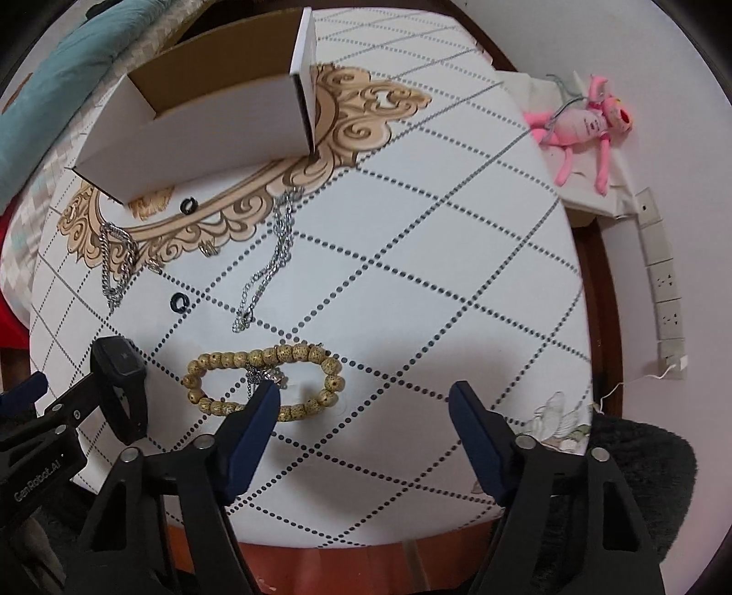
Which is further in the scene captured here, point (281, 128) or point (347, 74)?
point (347, 74)

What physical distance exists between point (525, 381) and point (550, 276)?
0.07 metres

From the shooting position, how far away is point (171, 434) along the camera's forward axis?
0.14 metres

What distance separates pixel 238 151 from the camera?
0.15m

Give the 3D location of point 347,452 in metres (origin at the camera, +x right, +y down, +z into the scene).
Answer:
(-0.009, 0.079, 0.144)

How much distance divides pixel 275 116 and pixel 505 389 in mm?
208

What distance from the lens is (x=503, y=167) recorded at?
16.9cm

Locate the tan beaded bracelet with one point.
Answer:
(263,378)

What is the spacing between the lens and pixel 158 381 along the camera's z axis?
14.6cm

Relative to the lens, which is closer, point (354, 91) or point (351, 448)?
point (351, 448)

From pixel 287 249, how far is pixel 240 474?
12.4 cm

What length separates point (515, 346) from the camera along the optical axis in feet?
0.50

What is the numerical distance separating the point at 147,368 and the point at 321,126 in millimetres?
209

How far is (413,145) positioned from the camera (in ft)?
0.56

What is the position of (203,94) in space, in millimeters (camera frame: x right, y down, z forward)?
(-83, -112, 95)

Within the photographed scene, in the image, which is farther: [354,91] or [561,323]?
[354,91]

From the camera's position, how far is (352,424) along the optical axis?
14.6 centimetres

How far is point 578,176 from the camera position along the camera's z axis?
44.4cm
